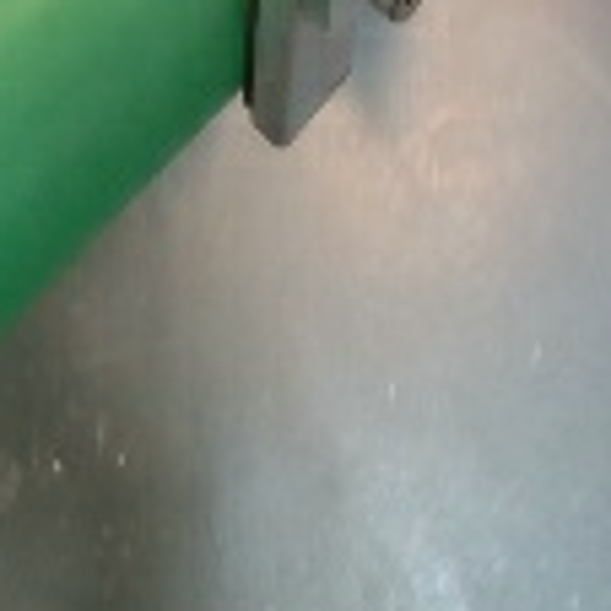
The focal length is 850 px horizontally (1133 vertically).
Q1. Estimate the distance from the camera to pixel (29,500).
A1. The camera sees pixel (29,500) at a depth of 22.2 centimeters.

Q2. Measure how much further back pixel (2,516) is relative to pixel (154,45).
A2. The offset in depth of pixel (2,516) relative to pixel (154,45) is 9.4 centimeters.

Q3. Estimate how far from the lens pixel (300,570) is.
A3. Seen from the camera, pixel (300,570) lies at a depth of 22.5 centimeters.

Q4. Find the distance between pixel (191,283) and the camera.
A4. Seen from the camera, pixel (191,283) lies at a depth of 25.4 centimeters.

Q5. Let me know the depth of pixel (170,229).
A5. In this image, the depth of pixel (170,229) is roughly 26.1 centimeters.

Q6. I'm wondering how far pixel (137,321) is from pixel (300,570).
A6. In the real scene, pixel (300,570) and pixel (137,321) are separated by 7.0 centimeters, point to point.

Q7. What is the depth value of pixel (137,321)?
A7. From the look of it, pixel (137,321) is 24.7 centimeters from the camera.

